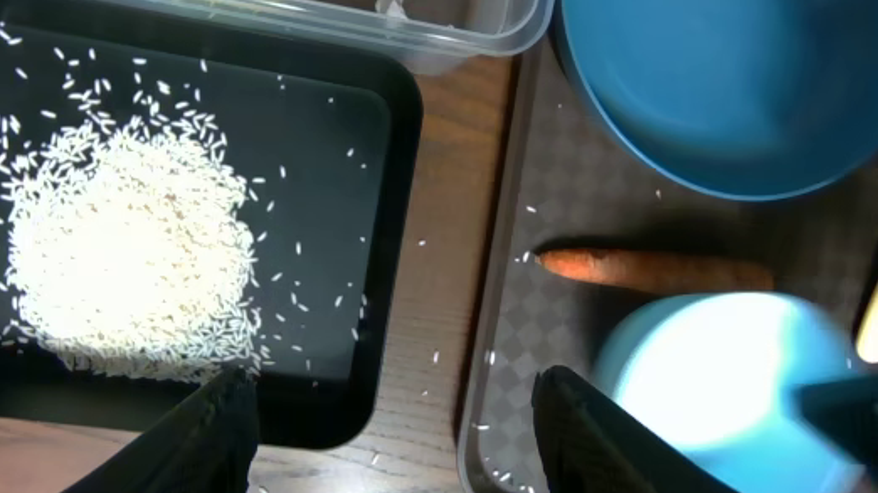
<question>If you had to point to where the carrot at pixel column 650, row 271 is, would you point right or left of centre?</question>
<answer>Right</answer>
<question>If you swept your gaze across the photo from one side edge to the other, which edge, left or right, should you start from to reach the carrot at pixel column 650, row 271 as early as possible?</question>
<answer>Right</answer>
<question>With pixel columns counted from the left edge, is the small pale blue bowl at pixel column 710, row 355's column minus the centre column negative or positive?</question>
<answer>Positive</answer>
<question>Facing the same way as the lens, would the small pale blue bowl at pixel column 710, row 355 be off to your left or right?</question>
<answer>Right</answer>
